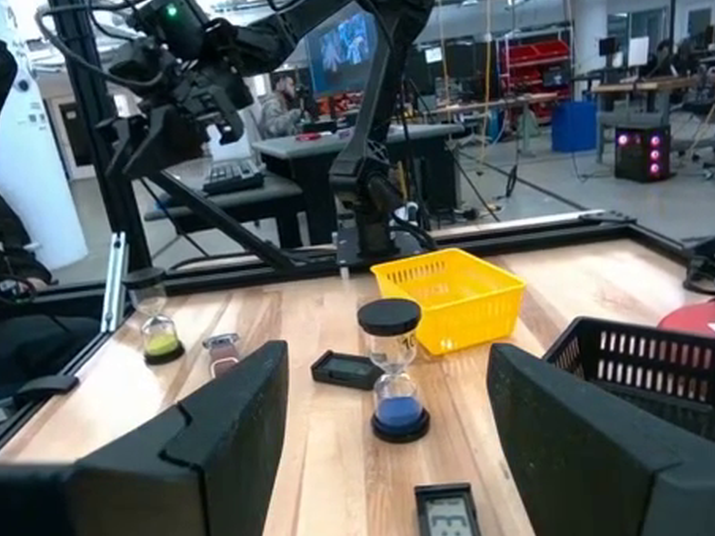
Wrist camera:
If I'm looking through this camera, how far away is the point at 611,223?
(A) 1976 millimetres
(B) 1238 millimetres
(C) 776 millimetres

C

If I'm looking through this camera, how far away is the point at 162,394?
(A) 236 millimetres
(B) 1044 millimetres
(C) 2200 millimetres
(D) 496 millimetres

D

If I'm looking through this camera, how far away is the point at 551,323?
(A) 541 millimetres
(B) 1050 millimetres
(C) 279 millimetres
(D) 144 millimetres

A

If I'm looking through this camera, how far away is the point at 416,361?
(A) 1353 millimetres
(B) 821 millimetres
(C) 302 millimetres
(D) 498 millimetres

D

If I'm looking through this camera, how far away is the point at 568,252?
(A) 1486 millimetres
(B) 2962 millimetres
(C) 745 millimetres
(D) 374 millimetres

C

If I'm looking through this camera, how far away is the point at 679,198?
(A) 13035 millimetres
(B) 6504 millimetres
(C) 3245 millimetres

C

